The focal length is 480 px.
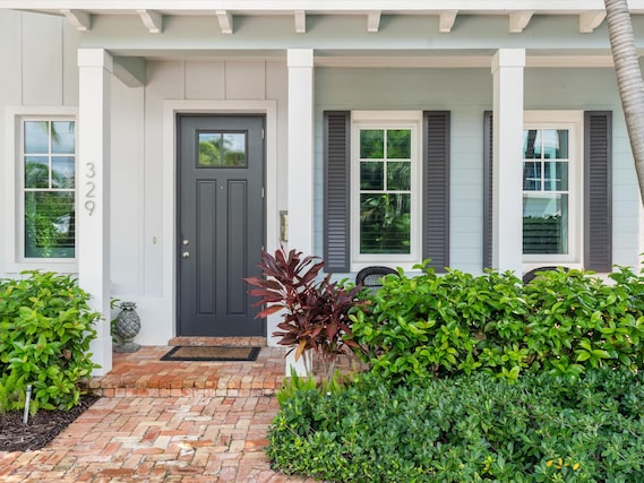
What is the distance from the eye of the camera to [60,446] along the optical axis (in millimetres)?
2846

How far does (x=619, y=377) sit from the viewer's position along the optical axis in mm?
2763

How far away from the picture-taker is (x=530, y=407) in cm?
246

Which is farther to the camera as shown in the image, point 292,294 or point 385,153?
point 385,153

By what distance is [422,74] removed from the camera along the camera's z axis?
4800 millimetres

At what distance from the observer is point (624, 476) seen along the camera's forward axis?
2.00 meters

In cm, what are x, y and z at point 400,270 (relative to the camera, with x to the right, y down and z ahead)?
(54, 20, 328)

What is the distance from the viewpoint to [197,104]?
4749 mm

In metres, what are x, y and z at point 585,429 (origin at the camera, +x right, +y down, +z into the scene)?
(1.23, 0.88, 2.23)

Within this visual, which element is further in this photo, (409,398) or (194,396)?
(194,396)

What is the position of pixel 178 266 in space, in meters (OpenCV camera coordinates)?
(-1.47, 0.25, 4.84)

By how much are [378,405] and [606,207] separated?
3499 millimetres

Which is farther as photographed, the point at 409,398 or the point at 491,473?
the point at 409,398

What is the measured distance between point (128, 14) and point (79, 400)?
295cm

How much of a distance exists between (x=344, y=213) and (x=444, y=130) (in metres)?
1.29

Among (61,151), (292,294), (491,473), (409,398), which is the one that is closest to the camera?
(491,473)

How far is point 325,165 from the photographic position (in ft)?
15.7

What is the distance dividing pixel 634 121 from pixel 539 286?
1.14 meters

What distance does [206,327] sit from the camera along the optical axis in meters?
4.86

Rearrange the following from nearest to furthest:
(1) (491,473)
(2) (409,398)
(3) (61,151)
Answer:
(1) (491,473) < (2) (409,398) < (3) (61,151)

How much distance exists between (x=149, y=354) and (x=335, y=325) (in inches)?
84.4

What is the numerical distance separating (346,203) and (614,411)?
2946 millimetres

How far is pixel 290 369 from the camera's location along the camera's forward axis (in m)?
3.59
